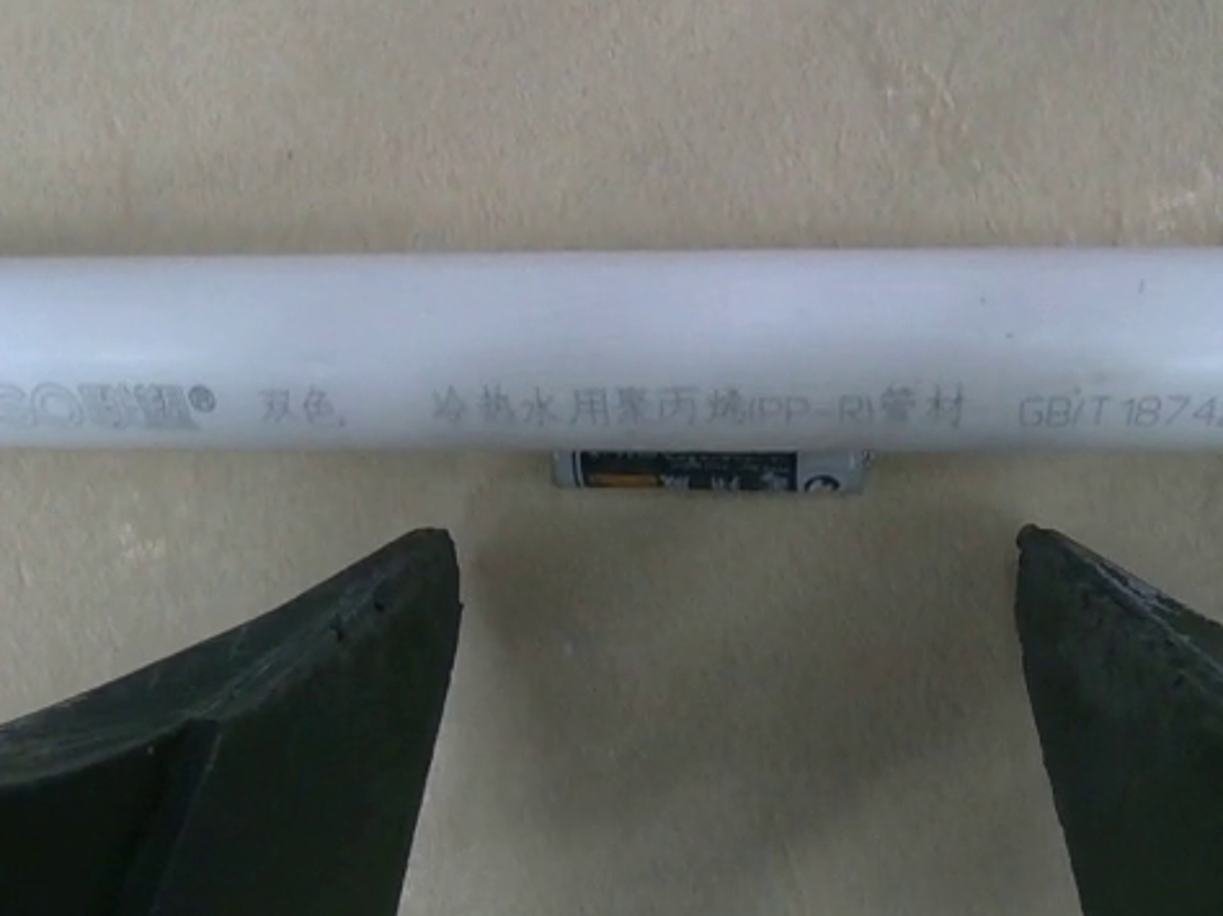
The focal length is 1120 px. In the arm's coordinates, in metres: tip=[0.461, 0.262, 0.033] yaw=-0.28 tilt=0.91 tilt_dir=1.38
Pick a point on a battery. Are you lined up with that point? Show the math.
Battery: at (741, 465)
Where the gripper would land if lowered vertically: (744, 557)
Offset right in the picture ~ 0.001 m
Offset up in the picture ~ 0.013 m
Picture right, in the arm's axes = (cos(yaw), sin(yaw)) = (cos(-0.28), sin(-0.28)) = (0.961, -0.276)
Picture up, in the arm's axes = (-sin(yaw), cos(yaw)) = (0.276, 0.961)
Move = offset right * picture right + offset up * picture up = 0.001 * (0.961, -0.276) + 0.013 * (0.276, 0.961) = (0.005, 0.012) m
Goal = tip + move = (0.461, 0.262) + (0.005, 0.012) = (0.466, 0.274) m
Distance to move = sqrt(0.005**2 + 0.012**2) = 0.013 m
Lined up (within 0.02 m)? 0.013 < 0.02, so yes
